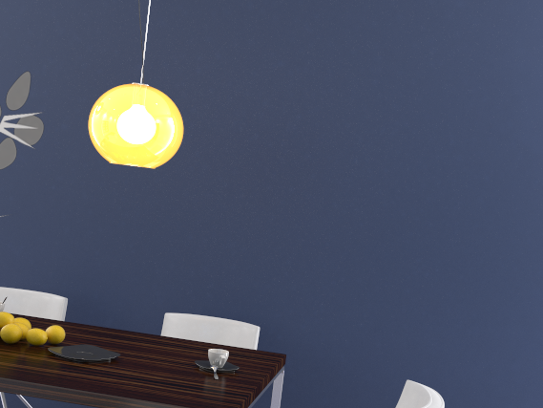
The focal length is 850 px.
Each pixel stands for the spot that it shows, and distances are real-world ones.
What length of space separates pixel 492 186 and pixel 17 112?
2.73 metres

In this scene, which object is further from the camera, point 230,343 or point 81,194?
point 81,194

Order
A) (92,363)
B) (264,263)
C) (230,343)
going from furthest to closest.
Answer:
(264,263) > (230,343) > (92,363)

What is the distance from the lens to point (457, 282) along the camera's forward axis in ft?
15.0

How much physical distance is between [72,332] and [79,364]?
0.62 meters

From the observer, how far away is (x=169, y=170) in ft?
15.9

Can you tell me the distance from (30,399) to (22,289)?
0.79 meters

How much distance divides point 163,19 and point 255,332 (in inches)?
72.6

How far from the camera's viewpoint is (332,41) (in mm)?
4683

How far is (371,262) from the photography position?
4.64 m

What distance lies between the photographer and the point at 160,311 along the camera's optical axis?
484 centimetres

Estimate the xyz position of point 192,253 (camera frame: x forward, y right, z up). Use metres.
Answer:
(4.81, -0.45, -0.28)

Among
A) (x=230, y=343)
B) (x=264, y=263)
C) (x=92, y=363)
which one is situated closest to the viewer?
(x=92, y=363)

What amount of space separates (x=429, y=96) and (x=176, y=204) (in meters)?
1.53

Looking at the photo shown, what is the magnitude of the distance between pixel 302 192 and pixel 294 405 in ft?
3.93

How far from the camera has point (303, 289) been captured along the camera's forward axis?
4703 millimetres

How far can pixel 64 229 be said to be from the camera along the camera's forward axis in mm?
4944

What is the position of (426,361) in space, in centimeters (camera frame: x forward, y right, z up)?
(458, 85, -87)

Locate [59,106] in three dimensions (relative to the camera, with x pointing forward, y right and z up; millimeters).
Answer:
(4952, -1216, 555)

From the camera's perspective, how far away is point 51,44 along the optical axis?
4961mm

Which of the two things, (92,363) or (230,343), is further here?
(230,343)

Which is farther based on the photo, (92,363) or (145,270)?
(145,270)

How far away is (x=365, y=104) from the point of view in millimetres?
4652
